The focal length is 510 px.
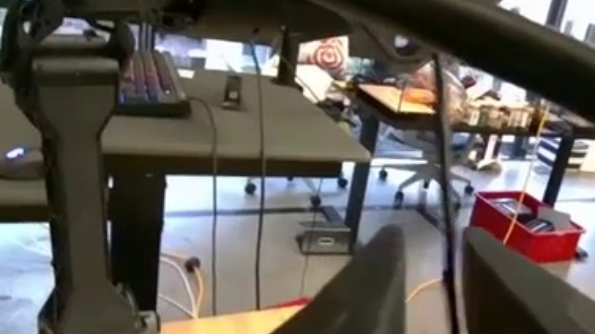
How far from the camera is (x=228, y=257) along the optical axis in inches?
94.36

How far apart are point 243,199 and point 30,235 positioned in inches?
39.99

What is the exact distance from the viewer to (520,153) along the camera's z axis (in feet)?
13.227

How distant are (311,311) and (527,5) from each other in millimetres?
4490

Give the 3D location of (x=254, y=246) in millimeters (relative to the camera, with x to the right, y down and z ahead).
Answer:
(-191, 379, 2509)

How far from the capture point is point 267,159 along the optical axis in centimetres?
86.0

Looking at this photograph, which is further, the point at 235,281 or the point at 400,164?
the point at 400,164

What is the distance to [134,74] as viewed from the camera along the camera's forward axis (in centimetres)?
105.5

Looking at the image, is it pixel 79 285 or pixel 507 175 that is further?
pixel 507 175

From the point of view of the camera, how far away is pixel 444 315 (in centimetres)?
213.7

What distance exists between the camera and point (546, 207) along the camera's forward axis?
292.7 centimetres

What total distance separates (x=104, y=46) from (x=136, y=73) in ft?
2.057

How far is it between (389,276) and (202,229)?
2.576m

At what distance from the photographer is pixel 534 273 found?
0.076m

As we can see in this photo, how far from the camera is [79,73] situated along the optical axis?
459mm

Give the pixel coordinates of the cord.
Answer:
(449, 244)

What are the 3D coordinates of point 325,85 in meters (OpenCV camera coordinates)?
(0.166, -0.452, 2.845)

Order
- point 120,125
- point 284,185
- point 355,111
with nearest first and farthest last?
point 120,125 → point 355,111 → point 284,185
